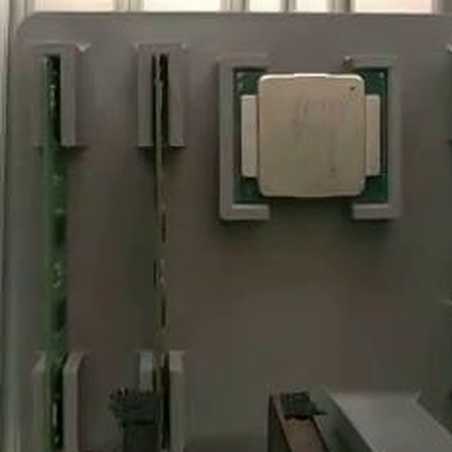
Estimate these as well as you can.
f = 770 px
Width of the square silver processor at pixel x=312, y=115 please. Answer in cm. Number only. Answer: 3.8
What's the distance to the square silver processor at pixel x=312, y=115 from the camera position (cm)? Number only. Answer: 26.8
